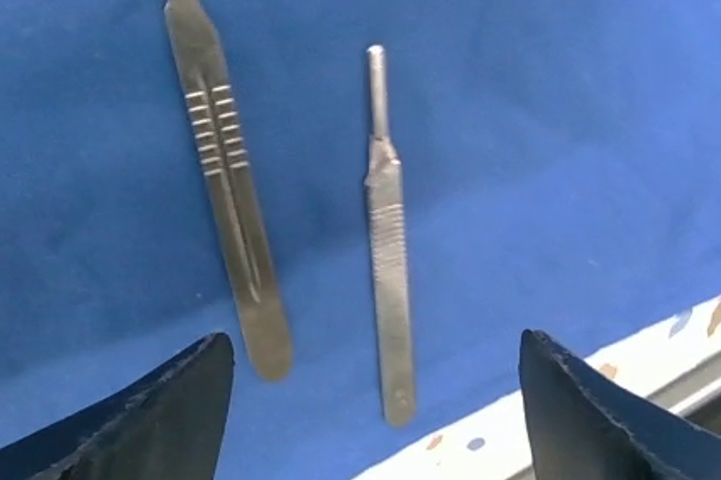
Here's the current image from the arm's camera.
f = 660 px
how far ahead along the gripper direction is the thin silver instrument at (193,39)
3.4 centimetres.

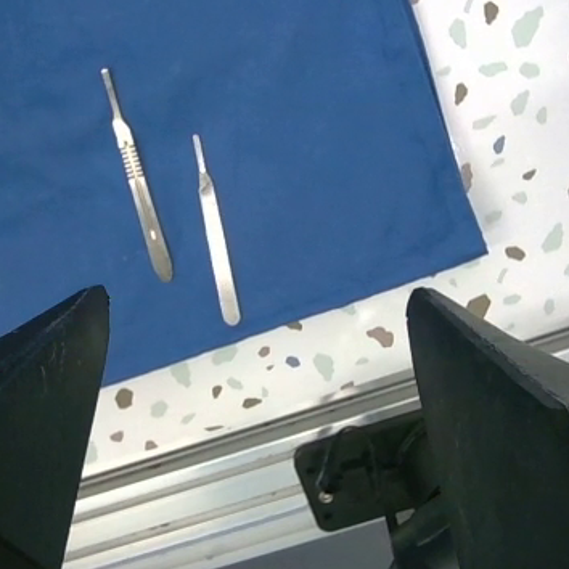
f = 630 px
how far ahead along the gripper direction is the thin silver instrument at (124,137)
19.9 centimetres.

